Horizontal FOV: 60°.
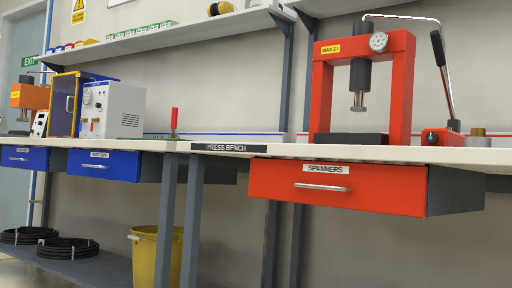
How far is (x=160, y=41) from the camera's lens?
253.2cm

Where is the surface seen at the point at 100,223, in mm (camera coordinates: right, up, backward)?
(-1021, -522, -2929)

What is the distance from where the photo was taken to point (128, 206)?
2753mm

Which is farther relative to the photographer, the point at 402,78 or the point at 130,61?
the point at 130,61

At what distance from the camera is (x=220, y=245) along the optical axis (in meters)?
2.242

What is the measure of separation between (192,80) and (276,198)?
1447 millimetres

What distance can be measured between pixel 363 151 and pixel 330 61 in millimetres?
546

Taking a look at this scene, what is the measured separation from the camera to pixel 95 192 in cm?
299.8

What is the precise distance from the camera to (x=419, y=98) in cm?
167.2

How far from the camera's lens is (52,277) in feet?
9.298

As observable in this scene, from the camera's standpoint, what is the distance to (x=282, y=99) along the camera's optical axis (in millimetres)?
2032

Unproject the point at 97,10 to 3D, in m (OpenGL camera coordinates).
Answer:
(-1.132, 0.953, -3.184)

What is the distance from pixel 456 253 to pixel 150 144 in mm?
1118

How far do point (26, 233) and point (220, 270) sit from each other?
1.630m

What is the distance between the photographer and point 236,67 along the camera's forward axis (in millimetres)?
2279

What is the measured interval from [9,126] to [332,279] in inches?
140.60

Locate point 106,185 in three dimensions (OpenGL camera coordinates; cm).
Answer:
(-98.0, -27.2, -292.4)

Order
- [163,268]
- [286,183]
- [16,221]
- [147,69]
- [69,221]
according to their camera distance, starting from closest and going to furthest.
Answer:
1. [286,183]
2. [163,268]
3. [147,69]
4. [69,221]
5. [16,221]

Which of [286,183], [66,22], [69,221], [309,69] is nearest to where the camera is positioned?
[286,183]

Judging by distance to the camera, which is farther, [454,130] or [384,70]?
[384,70]

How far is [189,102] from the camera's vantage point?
2482 millimetres

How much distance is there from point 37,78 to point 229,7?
8.243ft
